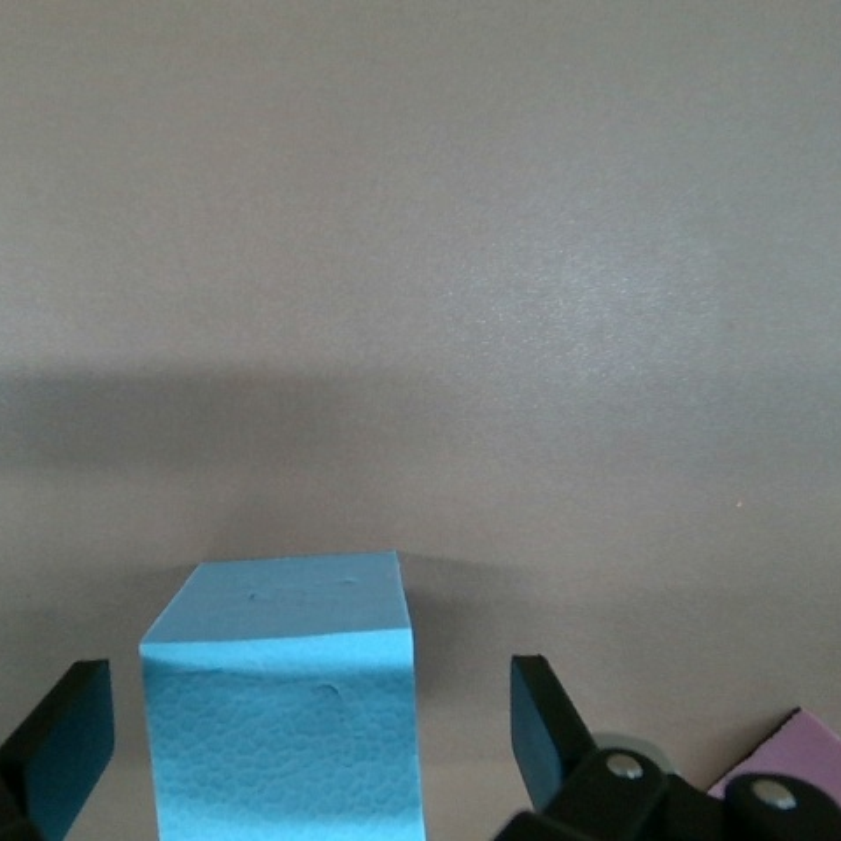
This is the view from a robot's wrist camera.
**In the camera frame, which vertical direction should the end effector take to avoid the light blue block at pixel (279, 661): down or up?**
Down.

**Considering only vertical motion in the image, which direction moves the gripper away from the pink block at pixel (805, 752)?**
Up.

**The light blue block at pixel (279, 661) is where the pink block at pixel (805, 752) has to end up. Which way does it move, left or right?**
Left.

